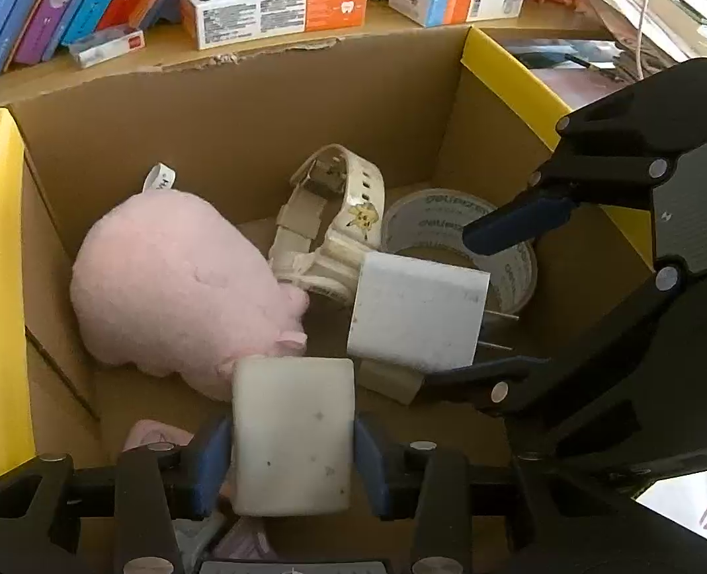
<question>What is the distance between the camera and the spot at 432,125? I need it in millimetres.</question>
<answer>273 mm</answer>
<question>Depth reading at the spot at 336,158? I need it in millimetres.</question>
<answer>245 mm</answer>
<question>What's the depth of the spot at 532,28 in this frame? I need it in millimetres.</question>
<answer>443 mm</answer>
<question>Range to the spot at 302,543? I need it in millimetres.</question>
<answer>185 mm</answer>
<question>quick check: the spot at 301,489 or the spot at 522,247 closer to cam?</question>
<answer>the spot at 301,489</answer>
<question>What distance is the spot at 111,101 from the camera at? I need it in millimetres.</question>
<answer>183 mm</answer>
